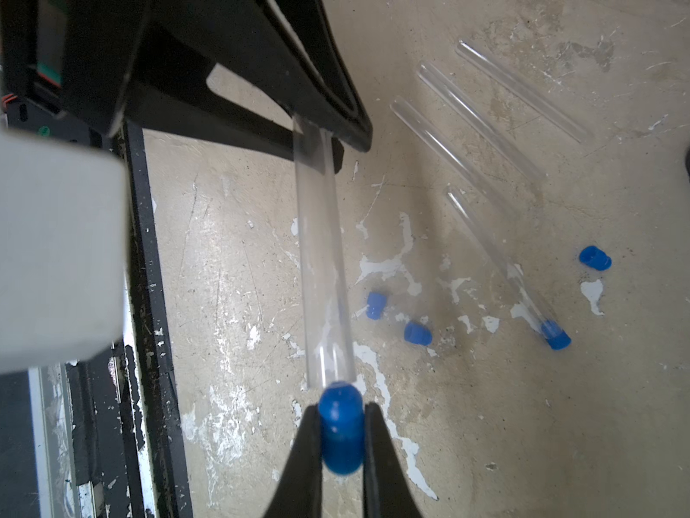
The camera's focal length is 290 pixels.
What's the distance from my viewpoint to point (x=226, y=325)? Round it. The camera is 25 centimeters from point (x=226, y=325).
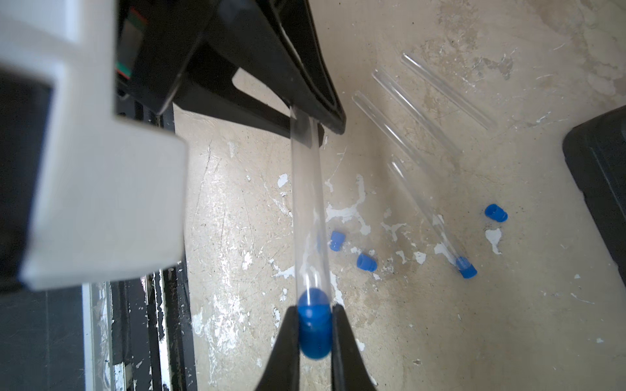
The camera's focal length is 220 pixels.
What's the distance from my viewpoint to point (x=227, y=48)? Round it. The camera is 8 centimeters from point (x=227, y=48).
